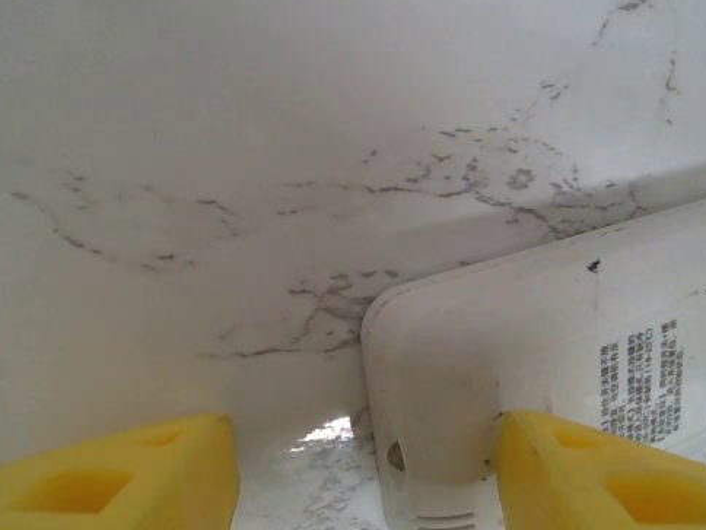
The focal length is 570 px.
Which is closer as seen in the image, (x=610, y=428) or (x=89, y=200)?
(x=89, y=200)

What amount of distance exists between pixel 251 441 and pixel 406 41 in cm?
6.9

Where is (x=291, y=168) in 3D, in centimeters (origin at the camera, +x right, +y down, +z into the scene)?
(-0.9, -1.5, 8.6)

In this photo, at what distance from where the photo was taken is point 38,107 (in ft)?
0.234

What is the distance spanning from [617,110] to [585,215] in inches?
0.84

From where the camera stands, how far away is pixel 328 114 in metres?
0.087

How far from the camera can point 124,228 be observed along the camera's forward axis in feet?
0.258

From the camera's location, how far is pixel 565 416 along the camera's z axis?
0.097 m

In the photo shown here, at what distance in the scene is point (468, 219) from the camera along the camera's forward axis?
0.101 m

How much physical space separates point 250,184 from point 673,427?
9.3 centimetres

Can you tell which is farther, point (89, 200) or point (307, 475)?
point (307, 475)

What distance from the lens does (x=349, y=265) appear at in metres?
0.094

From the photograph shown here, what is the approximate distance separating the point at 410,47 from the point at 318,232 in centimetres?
3.3

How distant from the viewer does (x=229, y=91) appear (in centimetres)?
8.0

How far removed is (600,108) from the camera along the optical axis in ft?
0.355

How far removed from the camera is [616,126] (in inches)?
4.36

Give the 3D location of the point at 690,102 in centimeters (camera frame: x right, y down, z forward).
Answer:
(7.1, -3.4, 11.8)

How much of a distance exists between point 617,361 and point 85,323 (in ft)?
0.284

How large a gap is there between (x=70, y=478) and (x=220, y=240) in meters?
0.037

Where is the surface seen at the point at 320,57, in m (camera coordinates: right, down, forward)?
(-0.005, -0.031, 0.084)
